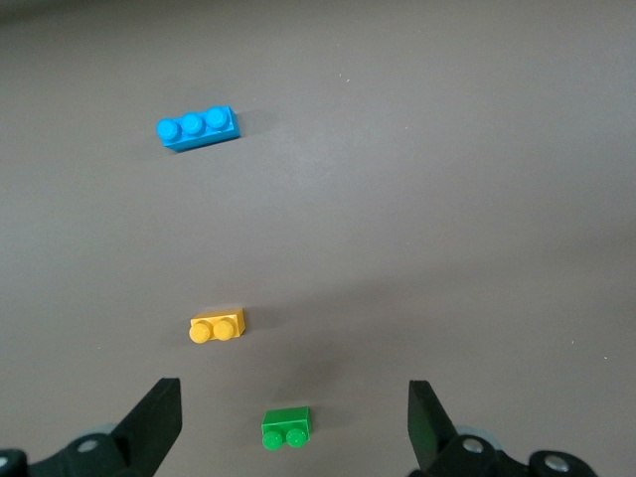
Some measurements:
Input: Give the depth of pixel (x=407, y=200) relative to the camera. [cm] Digits only.
Output: 53.0
Input: How far is pixel (x=250, y=333) from me, looking through this camera? [cm] Digits only.
Output: 54.4
Input: depth from camera for pixel (x=200, y=130)
[cm] Digits only.
Output: 48.2
Input: What's the length of the vector from pixel (x=431, y=239) to pixel (x=291, y=290)? [cm] Digits only.
Output: 20.7
Input: Along the viewing direction, how far away is pixel (x=291, y=290)? [cm] Digits only.
Output: 54.0
